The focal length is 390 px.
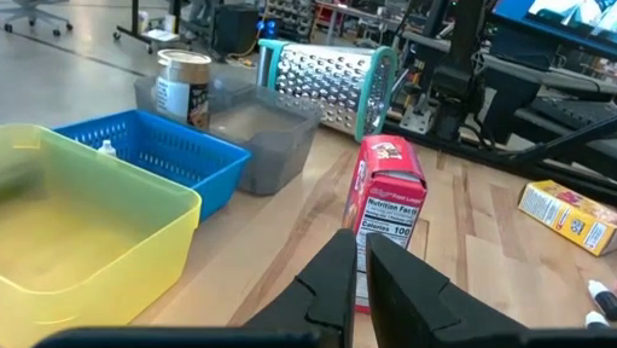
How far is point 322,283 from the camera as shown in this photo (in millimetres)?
73

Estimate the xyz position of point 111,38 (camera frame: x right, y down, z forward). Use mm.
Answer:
(-1532, -1059, 3111)

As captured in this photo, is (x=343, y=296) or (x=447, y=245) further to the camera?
(x=447, y=245)

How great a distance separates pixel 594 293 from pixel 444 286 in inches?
18.39

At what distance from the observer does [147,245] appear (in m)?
0.248

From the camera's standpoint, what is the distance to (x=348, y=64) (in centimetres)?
65.9

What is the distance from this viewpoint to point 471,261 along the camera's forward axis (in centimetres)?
44.6

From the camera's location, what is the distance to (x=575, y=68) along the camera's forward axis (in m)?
1.127

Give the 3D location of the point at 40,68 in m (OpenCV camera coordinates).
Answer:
(-1.592, -0.628, 2.383)

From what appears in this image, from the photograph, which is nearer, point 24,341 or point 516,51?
point 24,341

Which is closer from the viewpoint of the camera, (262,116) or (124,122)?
(124,122)

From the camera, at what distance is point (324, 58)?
68.2 cm

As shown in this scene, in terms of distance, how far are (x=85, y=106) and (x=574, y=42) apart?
84.89 inches

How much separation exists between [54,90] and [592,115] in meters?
2.434

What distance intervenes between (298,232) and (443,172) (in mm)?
340

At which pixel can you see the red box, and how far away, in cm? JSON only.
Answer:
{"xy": [389, 193], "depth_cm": 26.8}

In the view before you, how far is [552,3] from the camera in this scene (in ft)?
3.246

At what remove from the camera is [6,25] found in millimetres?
2890
